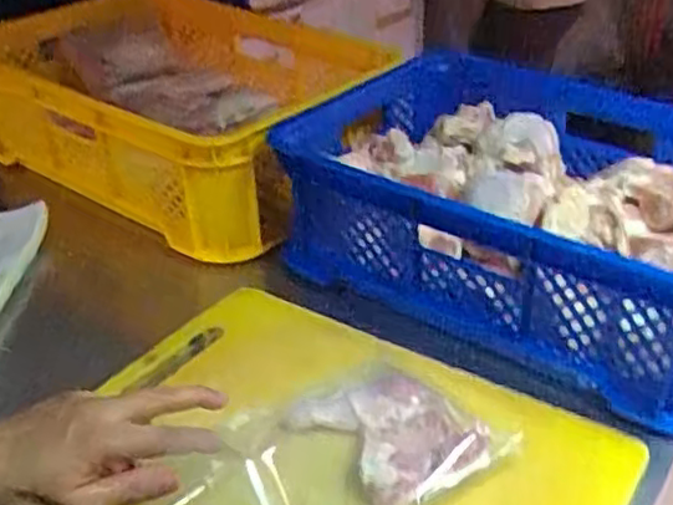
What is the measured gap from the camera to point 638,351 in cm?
68.5

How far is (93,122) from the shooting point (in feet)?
3.135

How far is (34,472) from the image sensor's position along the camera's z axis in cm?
52.9

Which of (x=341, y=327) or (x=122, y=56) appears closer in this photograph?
(x=341, y=327)

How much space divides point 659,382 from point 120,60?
3.102 ft

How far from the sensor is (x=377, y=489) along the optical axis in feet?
1.964

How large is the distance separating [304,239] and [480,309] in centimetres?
23.4

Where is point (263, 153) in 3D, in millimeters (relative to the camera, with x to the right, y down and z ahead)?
(-80, -108, 879)

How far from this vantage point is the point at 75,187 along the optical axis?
1089 mm

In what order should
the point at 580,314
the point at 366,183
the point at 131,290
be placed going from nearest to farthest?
the point at 580,314
the point at 366,183
the point at 131,290

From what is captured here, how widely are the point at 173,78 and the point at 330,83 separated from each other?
0.744ft

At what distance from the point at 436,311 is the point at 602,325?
0.190 meters

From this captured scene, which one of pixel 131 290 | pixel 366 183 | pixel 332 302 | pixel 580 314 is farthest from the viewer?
pixel 131 290

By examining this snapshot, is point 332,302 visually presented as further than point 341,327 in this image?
Yes

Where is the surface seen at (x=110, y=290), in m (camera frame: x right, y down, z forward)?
(-0.331, 0.057, 1.176)

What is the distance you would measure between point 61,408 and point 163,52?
84.5 centimetres

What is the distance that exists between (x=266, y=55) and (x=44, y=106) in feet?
1.129

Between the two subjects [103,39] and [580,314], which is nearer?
[580,314]

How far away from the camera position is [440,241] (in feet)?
2.582

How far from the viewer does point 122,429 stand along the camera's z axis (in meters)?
0.554

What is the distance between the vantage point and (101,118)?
0.944 metres

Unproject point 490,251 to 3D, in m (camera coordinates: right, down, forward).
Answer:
(0.147, -0.001, 0.741)

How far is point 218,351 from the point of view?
35.29 inches
